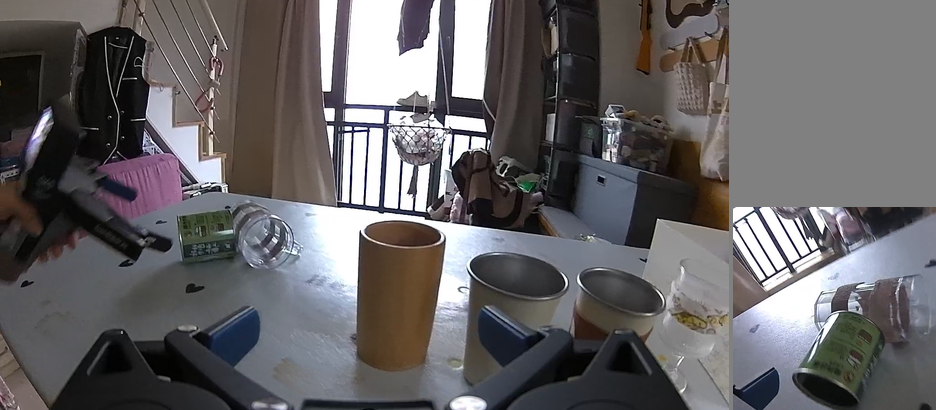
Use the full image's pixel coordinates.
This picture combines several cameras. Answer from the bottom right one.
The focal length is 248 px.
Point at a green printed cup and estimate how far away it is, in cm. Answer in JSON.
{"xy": [842, 355], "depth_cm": 23.2}
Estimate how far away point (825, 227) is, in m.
2.27
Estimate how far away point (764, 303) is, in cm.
56.9
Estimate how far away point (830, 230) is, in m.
2.17
